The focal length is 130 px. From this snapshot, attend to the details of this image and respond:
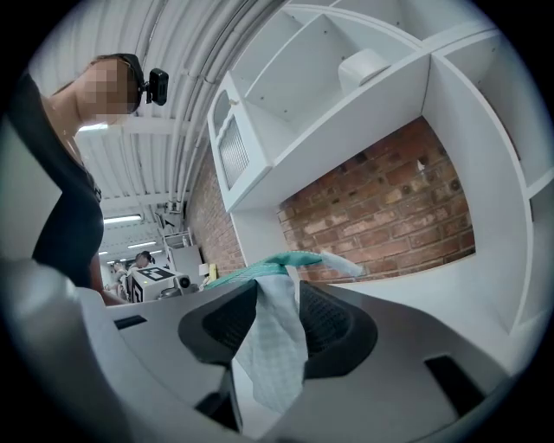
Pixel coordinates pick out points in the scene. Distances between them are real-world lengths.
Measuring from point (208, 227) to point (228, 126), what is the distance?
1648mm

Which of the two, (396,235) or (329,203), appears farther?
(329,203)

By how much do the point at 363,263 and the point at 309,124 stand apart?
0.62 meters

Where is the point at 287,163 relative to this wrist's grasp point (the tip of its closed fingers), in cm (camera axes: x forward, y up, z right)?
(21.0, 19.5, 3.6)

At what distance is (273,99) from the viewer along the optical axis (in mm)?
398

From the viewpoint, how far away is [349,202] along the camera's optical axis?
18.85 inches

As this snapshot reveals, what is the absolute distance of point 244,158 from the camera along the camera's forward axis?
1.250ft

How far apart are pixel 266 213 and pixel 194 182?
2.22 metres

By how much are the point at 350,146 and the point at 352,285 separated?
1.562ft

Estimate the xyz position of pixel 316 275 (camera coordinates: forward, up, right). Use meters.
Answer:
(0.628, -0.288, 0.206)

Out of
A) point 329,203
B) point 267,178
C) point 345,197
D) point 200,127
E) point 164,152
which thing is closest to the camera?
point 267,178

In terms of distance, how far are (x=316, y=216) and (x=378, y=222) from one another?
0.27 metres

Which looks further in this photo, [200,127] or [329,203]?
[200,127]

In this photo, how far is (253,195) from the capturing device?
1.455ft

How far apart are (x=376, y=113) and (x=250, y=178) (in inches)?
13.92

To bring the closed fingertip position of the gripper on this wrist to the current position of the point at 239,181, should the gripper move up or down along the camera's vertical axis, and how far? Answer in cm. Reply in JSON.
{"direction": "up", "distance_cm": 17.8}

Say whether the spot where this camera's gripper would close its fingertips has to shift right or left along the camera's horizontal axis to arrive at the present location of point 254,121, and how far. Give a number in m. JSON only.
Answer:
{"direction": "left", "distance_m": 0.059}

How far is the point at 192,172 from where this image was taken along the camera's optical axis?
6.594 ft

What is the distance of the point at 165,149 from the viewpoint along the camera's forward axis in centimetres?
154.4

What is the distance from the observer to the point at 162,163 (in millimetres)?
1743

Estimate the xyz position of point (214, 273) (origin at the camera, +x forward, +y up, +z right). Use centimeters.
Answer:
(173.7, -79.7, -91.4)

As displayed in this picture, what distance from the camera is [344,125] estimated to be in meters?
0.22

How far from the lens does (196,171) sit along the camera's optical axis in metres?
1.97

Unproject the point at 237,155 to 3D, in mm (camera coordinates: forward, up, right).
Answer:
(412, 221, -133)

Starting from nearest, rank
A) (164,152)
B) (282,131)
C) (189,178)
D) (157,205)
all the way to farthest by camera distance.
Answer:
(282,131), (164,152), (189,178), (157,205)

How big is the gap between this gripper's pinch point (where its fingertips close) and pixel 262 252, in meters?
0.45

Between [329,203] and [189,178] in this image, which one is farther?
[189,178]
